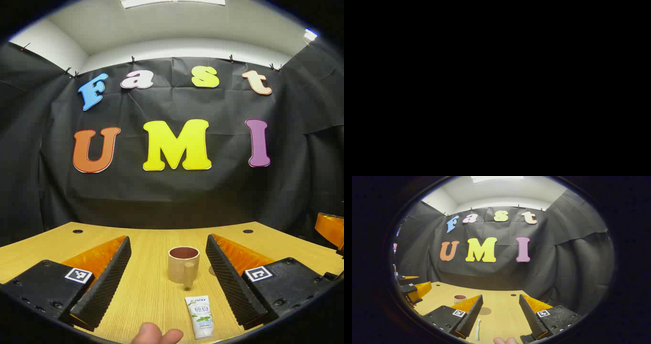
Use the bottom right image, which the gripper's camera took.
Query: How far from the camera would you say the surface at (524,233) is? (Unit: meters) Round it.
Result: approx. 0.81 m
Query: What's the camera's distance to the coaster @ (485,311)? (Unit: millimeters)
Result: approx. 357 mm
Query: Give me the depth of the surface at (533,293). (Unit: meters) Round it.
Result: approx. 0.74 m
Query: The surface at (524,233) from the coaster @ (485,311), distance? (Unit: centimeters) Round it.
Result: approx. 92 cm
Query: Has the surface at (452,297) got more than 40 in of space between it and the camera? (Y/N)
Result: N
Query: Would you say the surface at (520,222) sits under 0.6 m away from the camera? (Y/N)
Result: N
